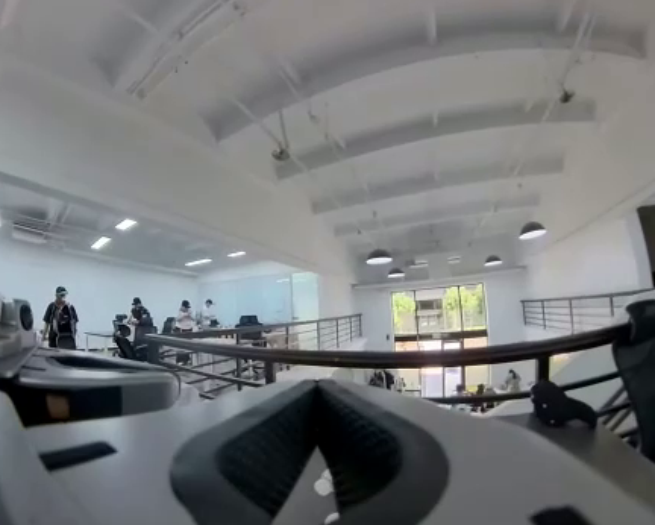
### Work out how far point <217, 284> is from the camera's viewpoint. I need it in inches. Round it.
It's 239 inches away.

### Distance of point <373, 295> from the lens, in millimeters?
Somewhere near 7150 millimeters.

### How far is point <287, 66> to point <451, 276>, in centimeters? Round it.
Somewhere around 655 centimeters.

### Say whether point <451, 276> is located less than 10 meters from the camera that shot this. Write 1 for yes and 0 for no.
1

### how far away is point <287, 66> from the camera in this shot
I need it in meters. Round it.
Close to 1.99 meters.

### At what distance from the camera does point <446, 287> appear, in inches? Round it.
Approximately 255 inches.

